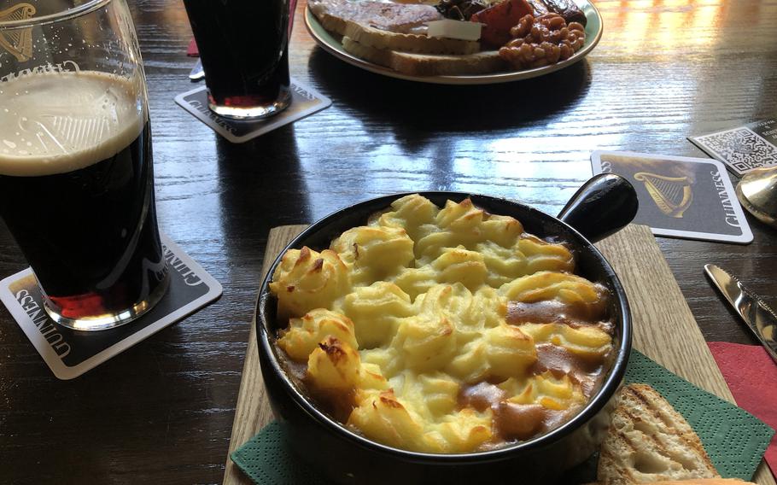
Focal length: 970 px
Seen from the camera, the butter pat lies at a depth of 0.790 meters.
Checking the dish handle against the guinness beer coaster near (680,195), the farther from the camera turns out to be the guinness beer coaster.
Checking pixel (742,379) against pixel (622,12), the farther from the camera turns out to be pixel (622,12).
The camera is separated from pixel (454,252) by 0.522 meters.
The z-distance from the camera to pixel (739,119) is 0.777 meters.
